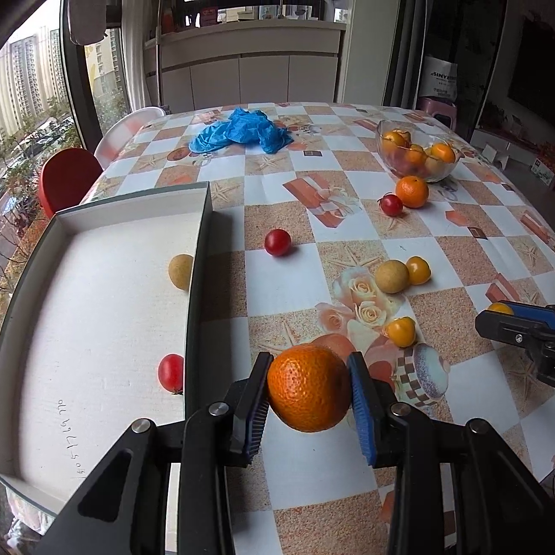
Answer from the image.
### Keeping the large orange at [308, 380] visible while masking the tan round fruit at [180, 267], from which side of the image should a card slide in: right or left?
Left.

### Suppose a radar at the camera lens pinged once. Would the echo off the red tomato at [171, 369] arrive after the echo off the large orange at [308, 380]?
Yes.

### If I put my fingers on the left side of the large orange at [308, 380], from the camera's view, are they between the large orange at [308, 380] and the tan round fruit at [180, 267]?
Yes.

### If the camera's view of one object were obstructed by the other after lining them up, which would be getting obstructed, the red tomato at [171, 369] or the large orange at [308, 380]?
The red tomato.

